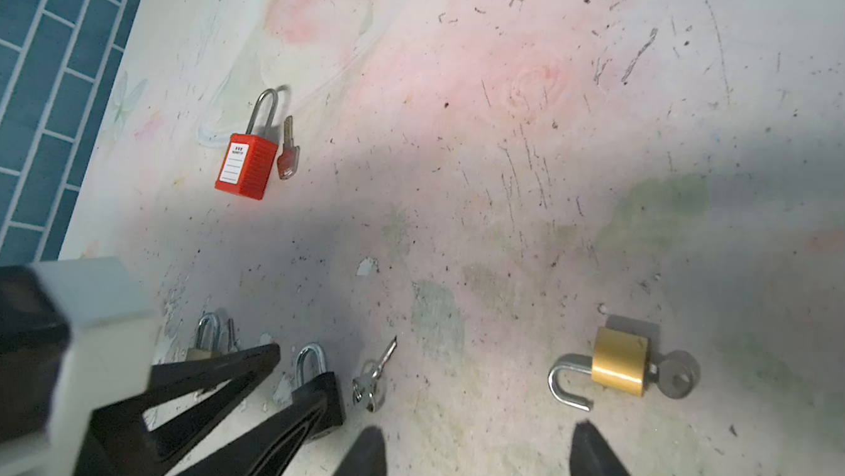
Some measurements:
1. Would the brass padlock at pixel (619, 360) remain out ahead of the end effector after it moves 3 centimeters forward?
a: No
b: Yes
b
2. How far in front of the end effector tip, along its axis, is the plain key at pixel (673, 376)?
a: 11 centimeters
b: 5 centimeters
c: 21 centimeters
b
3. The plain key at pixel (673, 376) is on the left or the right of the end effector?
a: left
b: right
b
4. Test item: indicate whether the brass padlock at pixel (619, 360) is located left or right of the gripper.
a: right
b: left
a
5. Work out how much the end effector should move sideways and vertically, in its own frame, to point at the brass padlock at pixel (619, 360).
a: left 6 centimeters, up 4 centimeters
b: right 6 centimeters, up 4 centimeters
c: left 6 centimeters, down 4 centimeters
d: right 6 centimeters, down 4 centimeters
d
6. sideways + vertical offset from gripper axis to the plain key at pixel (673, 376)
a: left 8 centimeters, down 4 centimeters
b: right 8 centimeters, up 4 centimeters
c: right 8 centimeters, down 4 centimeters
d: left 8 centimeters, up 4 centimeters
c
